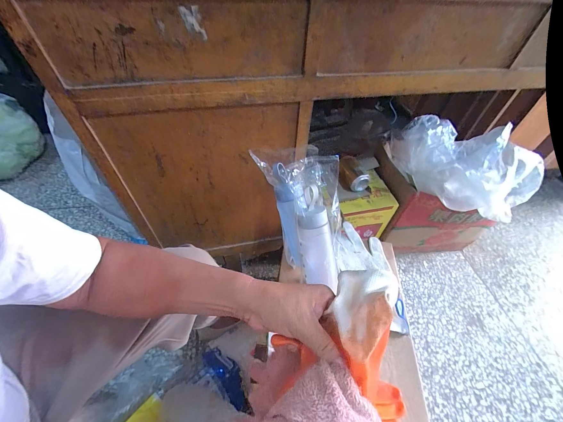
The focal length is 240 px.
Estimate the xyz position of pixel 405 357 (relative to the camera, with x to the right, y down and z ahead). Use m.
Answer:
(0.247, 0.293, 0.488)

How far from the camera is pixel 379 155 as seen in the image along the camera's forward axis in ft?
2.995

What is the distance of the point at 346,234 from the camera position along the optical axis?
25.70 inches

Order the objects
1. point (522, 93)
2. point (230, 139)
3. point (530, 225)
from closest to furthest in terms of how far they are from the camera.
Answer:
1. point (230, 139)
2. point (522, 93)
3. point (530, 225)

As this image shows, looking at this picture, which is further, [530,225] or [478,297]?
[530,225]

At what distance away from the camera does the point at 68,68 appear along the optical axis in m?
0.327

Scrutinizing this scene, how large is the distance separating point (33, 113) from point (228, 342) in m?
1.522

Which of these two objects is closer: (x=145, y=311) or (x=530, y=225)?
(x=145, y=311)

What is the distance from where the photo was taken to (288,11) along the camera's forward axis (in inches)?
14.44

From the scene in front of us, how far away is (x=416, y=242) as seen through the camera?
2.916 feet

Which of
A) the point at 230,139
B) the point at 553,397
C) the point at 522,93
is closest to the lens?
the point at 230,139

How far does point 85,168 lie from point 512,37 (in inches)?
33.27

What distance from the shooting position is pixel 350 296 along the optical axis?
25.8cm

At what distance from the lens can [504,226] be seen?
1139 millimetres

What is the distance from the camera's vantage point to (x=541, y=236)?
3.736 feet

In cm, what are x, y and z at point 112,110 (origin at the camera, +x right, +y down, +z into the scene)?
(-25.8, -15.3, 37.3)

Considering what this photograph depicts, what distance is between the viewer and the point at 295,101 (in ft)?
1.426

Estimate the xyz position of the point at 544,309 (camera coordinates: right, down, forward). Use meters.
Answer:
(0.943, 0.353, 0.876)

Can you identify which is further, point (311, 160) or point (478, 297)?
point (478, 297)

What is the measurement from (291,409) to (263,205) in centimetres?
45.1

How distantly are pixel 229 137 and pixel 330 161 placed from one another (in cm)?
19.7

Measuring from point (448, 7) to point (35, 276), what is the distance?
0.660m

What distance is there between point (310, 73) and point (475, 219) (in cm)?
72.9
